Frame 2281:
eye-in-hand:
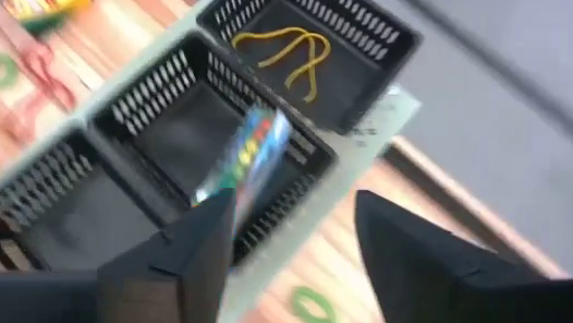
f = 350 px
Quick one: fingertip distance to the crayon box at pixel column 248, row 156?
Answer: about 9.6 cm
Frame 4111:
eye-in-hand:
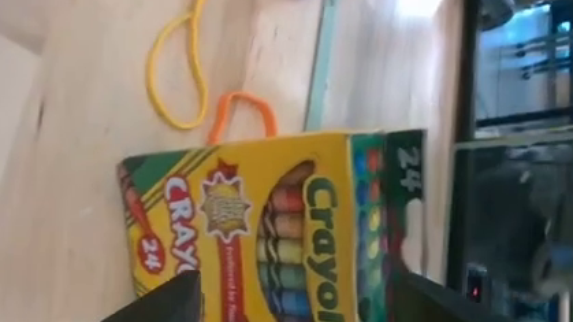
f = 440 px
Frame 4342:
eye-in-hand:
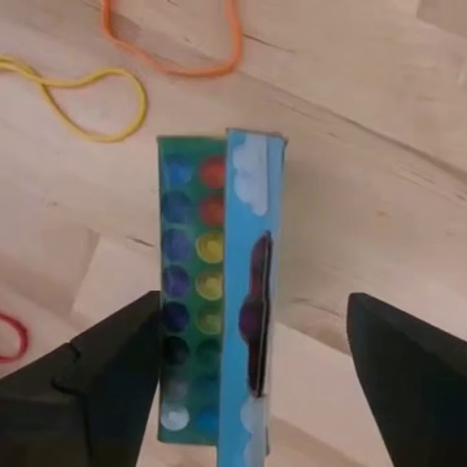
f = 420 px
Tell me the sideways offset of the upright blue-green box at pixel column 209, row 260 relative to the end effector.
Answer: 1.4 cm to the left
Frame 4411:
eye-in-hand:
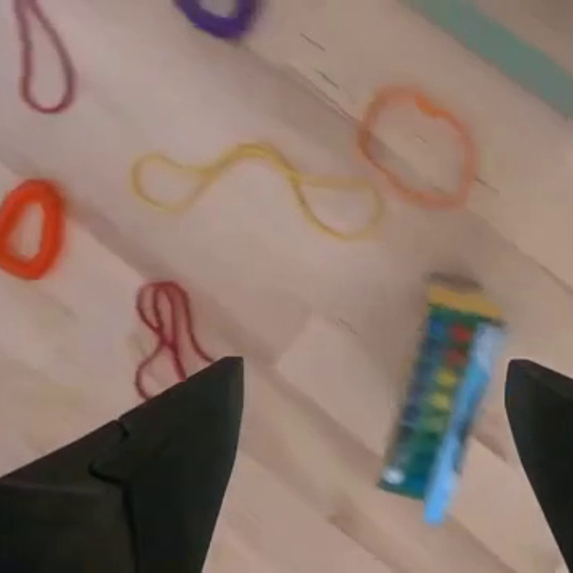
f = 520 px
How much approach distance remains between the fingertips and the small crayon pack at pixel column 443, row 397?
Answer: about 6.3 cm
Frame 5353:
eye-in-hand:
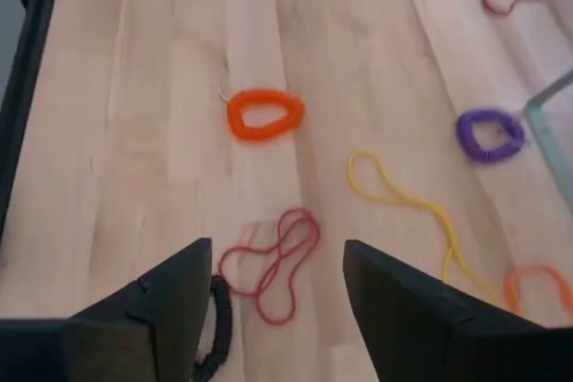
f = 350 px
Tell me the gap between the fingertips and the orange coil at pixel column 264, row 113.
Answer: about 17.6 cm
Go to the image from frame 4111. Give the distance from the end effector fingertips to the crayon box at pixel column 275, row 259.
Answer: about 1.9 cm
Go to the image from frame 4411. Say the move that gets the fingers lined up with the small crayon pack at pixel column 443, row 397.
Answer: 2.8 cm to the right, 4.5 cm down
